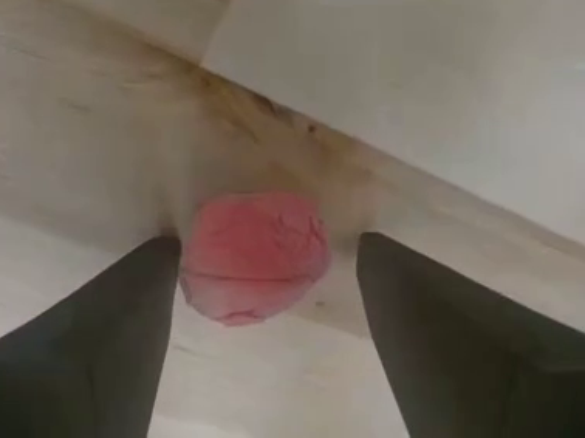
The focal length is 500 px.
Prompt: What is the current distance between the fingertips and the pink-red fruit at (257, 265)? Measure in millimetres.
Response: 18 millimetres.

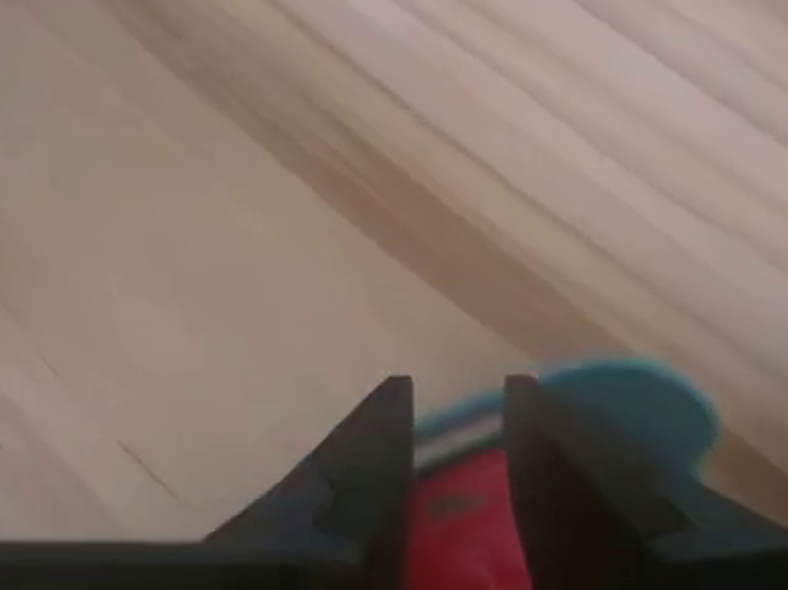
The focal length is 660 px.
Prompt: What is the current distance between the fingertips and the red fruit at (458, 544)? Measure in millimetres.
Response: 44 millimetres.

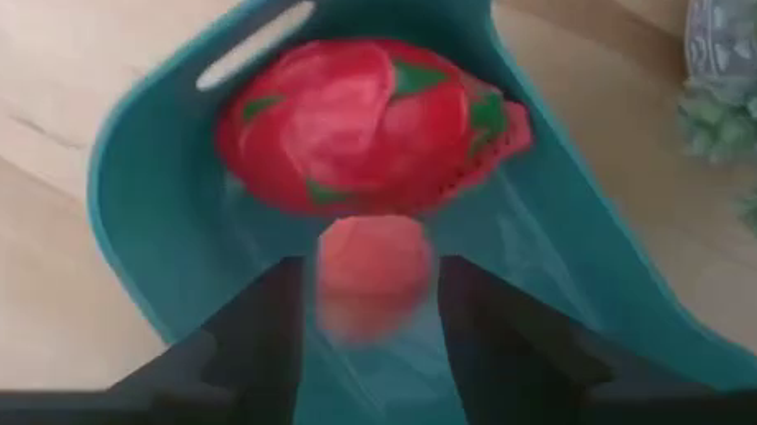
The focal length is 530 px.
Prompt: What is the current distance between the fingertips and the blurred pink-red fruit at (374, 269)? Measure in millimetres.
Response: 8 millimetres.

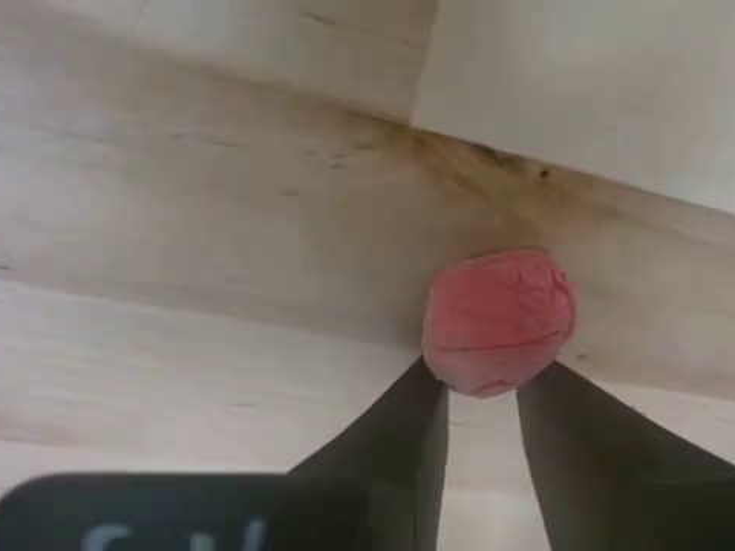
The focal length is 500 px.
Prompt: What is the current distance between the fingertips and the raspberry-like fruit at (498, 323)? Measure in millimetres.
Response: 35 millimetres.

